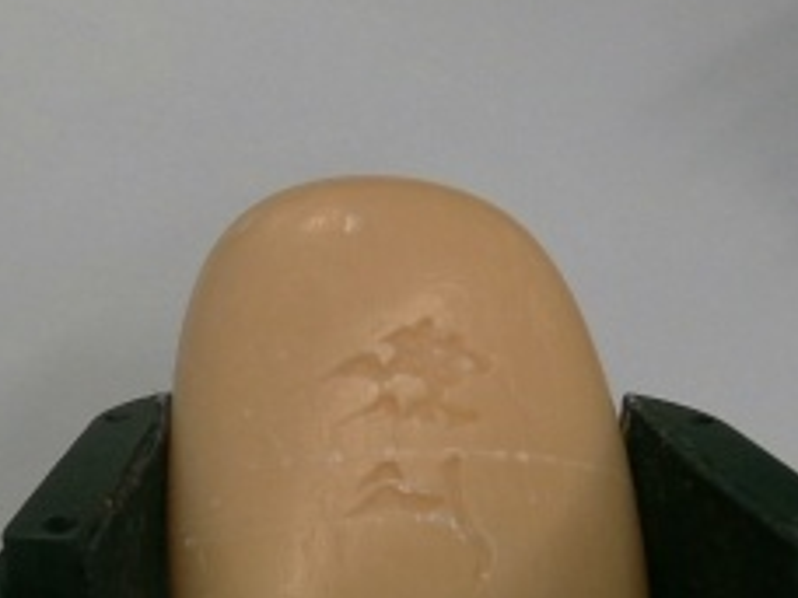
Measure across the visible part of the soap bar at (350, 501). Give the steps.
Real span: about 5.3 cm
Endpoints: (173, 501), (631, 501)
Span in the image = 631 - 173 = 458 px
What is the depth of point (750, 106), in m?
0.282
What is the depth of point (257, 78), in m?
0.264
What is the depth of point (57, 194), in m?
0.229
